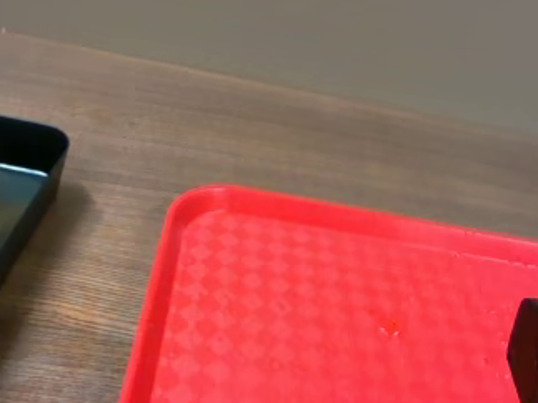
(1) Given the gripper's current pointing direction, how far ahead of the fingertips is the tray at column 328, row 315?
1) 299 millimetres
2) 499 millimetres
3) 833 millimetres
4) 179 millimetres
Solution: 4
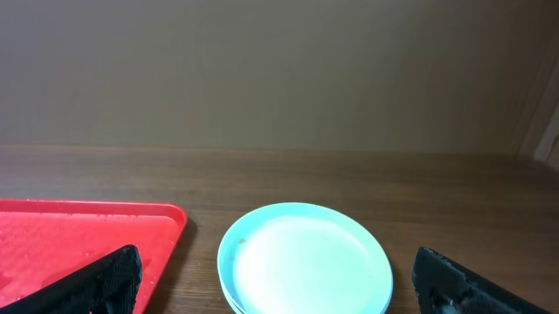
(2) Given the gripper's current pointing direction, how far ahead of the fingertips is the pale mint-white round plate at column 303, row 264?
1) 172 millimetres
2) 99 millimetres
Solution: 1
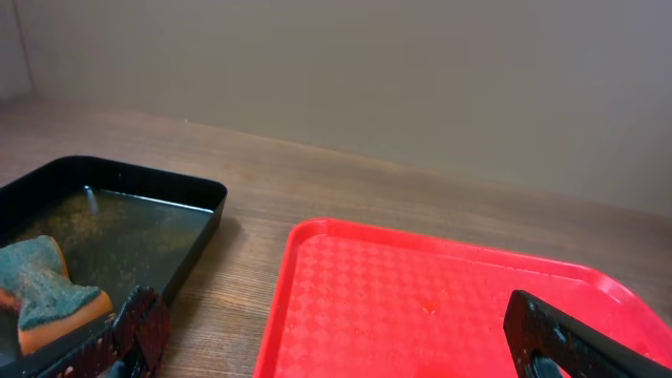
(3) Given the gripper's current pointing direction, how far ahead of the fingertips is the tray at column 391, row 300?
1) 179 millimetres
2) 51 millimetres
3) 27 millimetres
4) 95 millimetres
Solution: 1
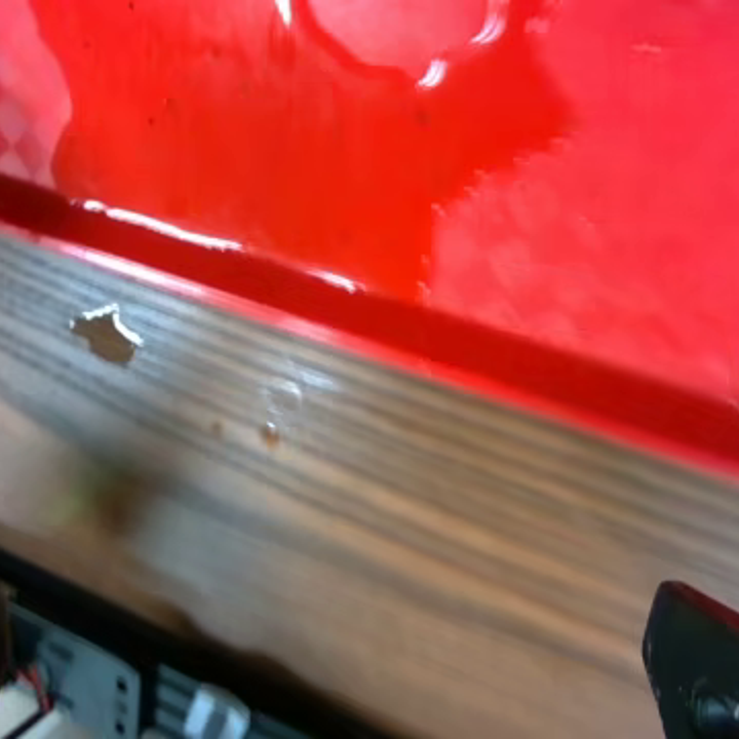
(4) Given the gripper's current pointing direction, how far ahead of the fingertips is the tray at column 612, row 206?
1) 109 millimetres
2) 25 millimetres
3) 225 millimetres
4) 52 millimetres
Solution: 1
